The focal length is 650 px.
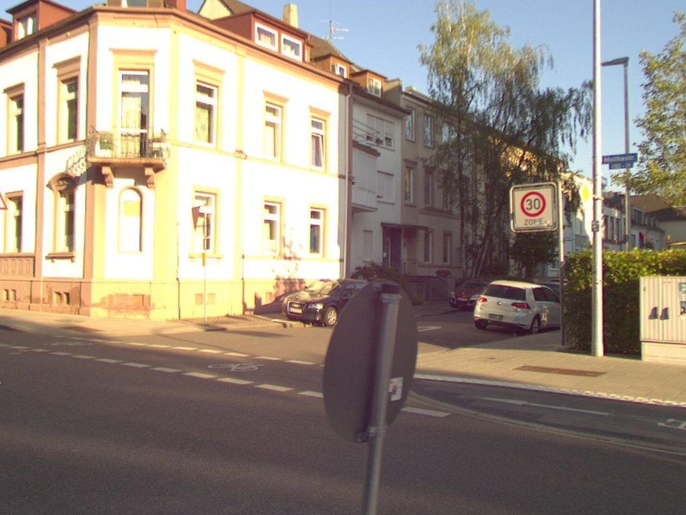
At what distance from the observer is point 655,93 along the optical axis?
14274 mm

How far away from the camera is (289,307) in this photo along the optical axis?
70.0 ft

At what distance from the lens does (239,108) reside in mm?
22800

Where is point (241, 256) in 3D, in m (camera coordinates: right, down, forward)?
(-3.60, -0.03, 22.87)

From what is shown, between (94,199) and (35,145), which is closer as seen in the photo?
(94,199)

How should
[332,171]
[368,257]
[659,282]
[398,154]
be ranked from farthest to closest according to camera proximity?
1. [398,154]
2. [368,257]
3. [332,171]
4. [659,282]

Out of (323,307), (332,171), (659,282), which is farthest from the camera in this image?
(332,171)

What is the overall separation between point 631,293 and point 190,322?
12.8 meters

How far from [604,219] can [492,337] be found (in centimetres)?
682

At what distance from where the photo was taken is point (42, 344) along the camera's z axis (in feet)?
43.5

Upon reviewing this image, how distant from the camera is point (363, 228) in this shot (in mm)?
35216

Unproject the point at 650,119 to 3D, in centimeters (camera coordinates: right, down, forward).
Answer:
(602, -265, 1352)

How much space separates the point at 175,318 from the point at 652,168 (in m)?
13.7

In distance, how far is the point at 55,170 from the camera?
21.0 m

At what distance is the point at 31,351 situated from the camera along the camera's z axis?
11.6 metres

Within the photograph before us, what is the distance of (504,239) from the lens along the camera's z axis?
4331 cm

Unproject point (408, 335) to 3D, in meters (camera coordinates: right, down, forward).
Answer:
(1.71, 2.00, 17.65)

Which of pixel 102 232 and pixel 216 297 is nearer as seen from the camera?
pixel 102 232

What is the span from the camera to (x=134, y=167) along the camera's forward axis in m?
19.4

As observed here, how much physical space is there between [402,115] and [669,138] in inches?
1002

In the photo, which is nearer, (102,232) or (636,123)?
(636,123)

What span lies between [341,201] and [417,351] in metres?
14.2

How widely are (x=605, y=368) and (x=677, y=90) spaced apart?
227 inches
